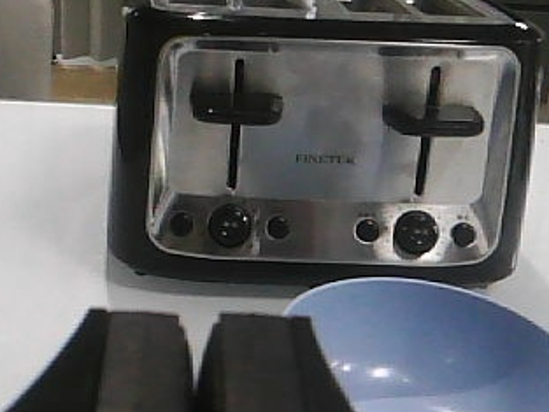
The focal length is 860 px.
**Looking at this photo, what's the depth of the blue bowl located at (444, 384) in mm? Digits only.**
453

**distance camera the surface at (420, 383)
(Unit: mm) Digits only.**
455

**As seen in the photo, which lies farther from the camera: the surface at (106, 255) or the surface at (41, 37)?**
surface at (41, 37)

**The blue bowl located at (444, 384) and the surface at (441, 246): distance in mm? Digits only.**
116

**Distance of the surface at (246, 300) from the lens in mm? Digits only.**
541

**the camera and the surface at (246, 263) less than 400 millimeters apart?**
No.

